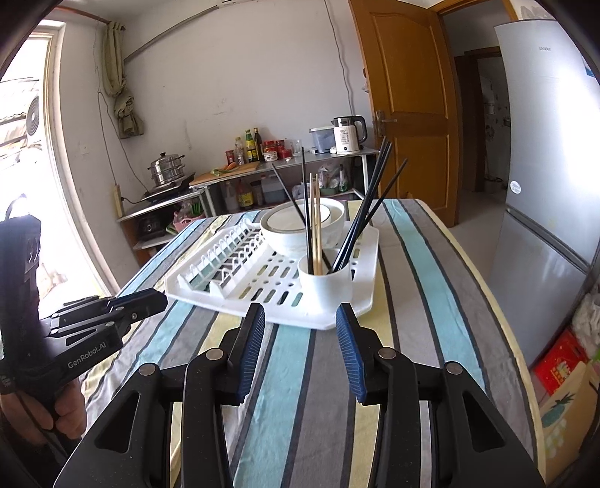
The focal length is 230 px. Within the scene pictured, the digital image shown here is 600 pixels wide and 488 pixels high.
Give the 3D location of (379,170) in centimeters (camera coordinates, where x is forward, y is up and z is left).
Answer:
(24.9, 9.7, -9.6)

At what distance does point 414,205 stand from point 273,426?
0.590 m

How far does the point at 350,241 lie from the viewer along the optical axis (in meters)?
0.273

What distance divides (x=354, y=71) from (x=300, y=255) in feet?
5.835

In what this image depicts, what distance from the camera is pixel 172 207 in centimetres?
146.0

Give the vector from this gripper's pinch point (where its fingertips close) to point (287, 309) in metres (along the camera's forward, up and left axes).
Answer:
(0.183, -0.043, 0.016)

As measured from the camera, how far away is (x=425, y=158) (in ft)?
4.620

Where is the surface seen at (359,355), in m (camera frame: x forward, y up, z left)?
(0.080, -0.039, -0.023)

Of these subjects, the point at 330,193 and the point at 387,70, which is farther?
the point at 330,193

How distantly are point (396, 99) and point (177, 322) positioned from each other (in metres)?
1.646

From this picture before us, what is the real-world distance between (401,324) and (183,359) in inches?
11.61

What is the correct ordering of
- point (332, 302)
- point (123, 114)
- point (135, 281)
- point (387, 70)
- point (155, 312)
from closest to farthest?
point (155, 312) → point (332, 302) → point (135, 281) → point (387, 70) → point (123, 114)

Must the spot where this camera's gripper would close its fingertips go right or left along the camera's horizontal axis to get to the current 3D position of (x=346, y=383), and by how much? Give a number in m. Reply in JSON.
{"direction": "right", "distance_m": 0.050}

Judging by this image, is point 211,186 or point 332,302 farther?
point 211,186

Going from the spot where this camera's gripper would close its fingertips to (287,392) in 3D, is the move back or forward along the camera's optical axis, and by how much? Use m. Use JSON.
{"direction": "forward", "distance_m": 0.085}

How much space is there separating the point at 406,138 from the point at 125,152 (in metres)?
2.120

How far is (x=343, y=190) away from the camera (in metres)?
1.699

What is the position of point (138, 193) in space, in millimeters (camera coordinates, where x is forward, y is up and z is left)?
(1532, 487, 1320)

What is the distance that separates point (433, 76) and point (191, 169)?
2012 millimetres

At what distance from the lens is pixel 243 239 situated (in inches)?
20.94

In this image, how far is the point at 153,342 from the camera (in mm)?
294

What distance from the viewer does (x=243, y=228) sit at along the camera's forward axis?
565mm

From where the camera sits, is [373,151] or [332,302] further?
[373,151]

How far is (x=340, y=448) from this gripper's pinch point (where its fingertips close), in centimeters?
14.9

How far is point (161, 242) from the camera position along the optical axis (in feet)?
4.673

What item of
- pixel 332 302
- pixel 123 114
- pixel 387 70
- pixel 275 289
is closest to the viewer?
pixel 332 302

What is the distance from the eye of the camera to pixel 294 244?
364 millimetres
